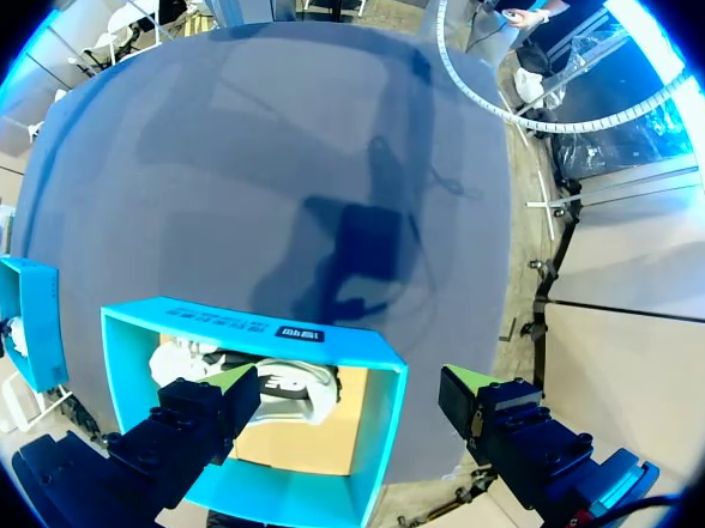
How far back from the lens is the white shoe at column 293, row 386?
Roughly 306 mm.
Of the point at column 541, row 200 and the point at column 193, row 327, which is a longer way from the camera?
The point at column 541, row 200, it's more distant.
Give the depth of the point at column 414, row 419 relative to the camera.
373 mm, roughly.
